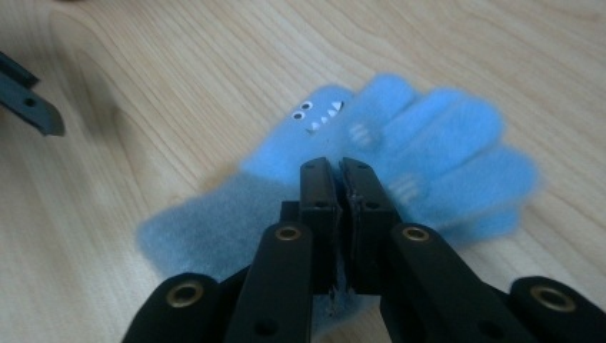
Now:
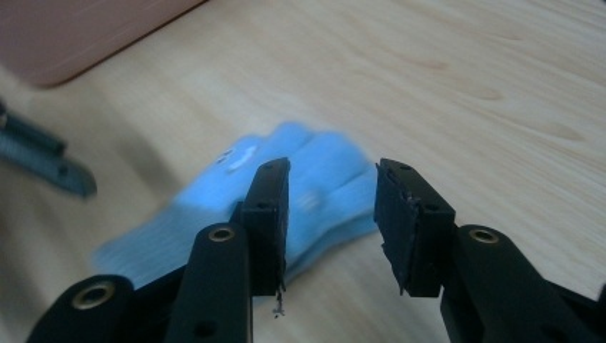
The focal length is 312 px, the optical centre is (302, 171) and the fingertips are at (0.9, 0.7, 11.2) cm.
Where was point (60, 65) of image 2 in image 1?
out of view
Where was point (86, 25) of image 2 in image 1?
out of view
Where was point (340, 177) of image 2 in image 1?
[454, 158]
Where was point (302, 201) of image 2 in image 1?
[397, 187]
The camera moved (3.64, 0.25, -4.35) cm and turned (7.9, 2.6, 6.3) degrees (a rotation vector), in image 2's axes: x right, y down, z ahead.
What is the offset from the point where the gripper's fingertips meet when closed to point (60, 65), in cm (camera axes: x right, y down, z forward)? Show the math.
Match in image 1: out of view, so can't triangulate
Estimated depth ≈ 22.3 cm
Right of the camera ≈ -17.5 cm
Down from the camera ≈ -7.7 cm
Offset = (right, down, depth) - fingertips = (-17.5, -7.7, 22.3) - (0.9, 0.7, 11.2) = (-18.4, -8.4, 11.1) cm
Between the fingers? no
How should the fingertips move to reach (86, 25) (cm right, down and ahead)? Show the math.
Match in image 1: out of view, so can't triangulate
Estimated depth ≈ 21.8 cm
Right of the camera ≈ -15.3 cm
Down from the camera ≈ -10.3 cm
Offset = (right, down, depth) - fingertips = (-15.3, -10.3, 21.8) - (0.9, 0.7, 11.2) = (-16.2, -11.0, 10.6) cm
Between the fingers? no
